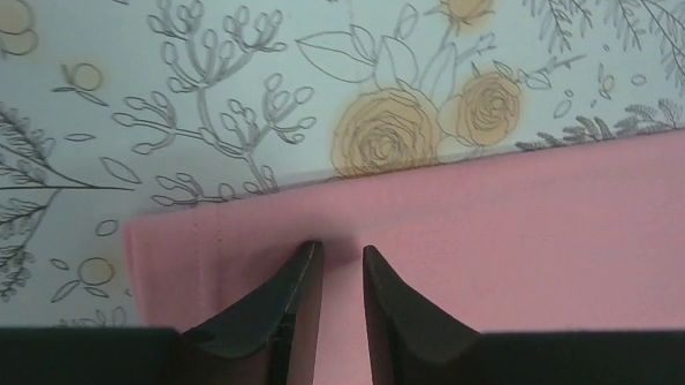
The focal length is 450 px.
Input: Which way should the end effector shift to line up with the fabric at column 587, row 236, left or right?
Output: right
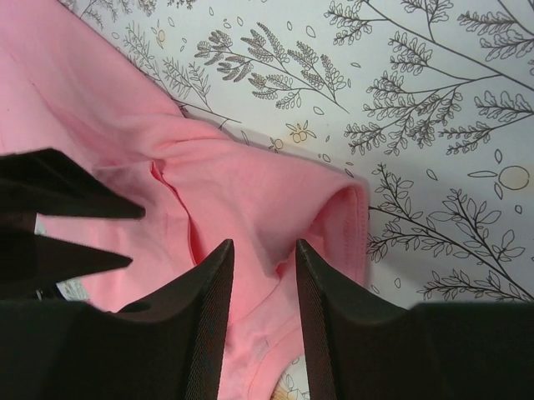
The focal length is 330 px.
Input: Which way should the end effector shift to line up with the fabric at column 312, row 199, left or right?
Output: right
